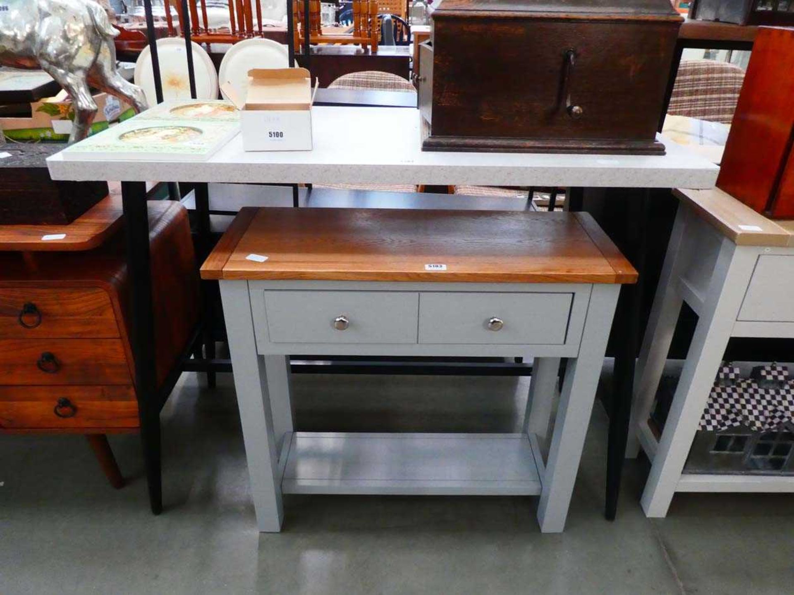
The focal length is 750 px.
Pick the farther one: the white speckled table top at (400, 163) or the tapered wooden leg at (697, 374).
The tapered wooden leg
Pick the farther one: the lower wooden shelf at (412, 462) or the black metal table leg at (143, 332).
The lower wooden shelf
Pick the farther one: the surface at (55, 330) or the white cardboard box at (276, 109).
The surface at (55, 330)
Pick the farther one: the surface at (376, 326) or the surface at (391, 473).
The surface at (391, 473)
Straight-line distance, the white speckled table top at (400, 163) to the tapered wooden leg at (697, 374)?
0.90 m
